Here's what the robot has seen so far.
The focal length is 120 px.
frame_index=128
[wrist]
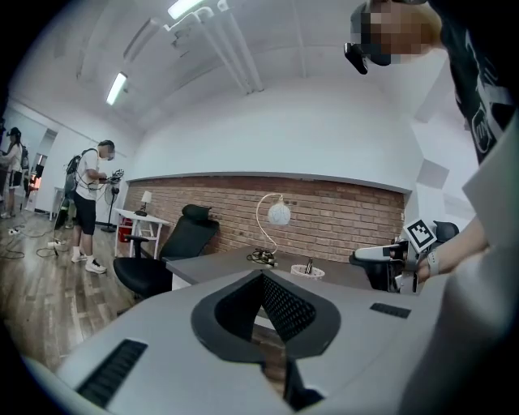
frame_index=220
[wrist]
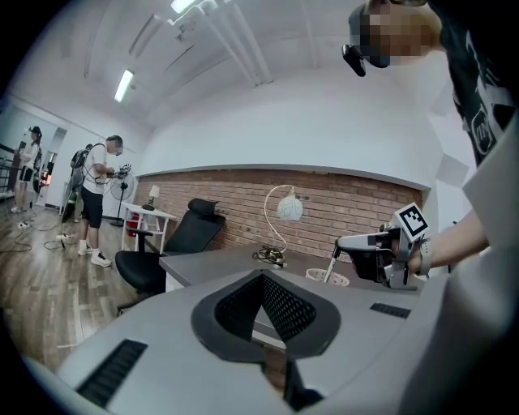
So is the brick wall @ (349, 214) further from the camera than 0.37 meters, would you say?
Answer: Yes
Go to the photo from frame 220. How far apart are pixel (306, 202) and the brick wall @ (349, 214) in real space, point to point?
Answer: Around 0.358 meters
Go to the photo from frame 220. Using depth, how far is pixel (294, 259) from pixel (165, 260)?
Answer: Around 0.642 meters
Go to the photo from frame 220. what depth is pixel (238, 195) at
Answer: Around 1.230 meters
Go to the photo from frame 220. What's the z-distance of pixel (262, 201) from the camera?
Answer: Around 1.123 meters
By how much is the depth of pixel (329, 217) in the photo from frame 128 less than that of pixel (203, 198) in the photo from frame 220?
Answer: 0.443 meters
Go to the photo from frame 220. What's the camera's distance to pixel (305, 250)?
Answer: Around 0.908 meters
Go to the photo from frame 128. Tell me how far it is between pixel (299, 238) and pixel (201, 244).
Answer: Around 0.874 meters
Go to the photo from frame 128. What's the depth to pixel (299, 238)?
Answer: Around 1.013 meters
